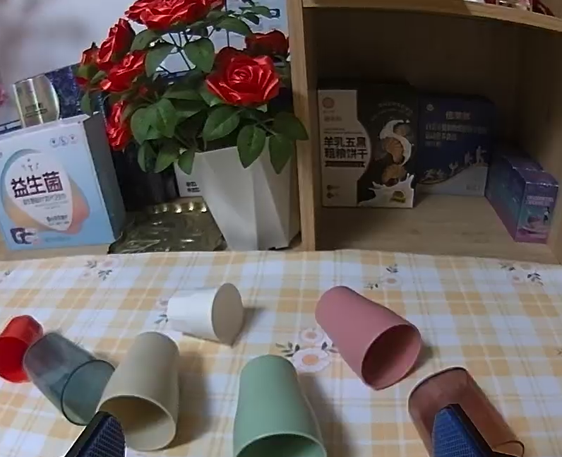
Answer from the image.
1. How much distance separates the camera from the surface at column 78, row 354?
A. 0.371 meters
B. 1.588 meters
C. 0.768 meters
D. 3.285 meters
A. 0.371 meters
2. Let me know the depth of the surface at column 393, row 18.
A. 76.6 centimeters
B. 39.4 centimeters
A. 76.6 centimeters
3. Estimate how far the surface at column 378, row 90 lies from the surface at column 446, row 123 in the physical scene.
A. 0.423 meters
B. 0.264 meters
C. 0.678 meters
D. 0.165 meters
D. 0.165 meters
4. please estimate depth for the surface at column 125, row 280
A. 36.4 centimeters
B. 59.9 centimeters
B. 59.9 centimeters
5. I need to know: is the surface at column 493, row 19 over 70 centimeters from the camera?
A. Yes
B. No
B. No
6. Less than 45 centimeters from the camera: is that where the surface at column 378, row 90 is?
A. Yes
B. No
B. No
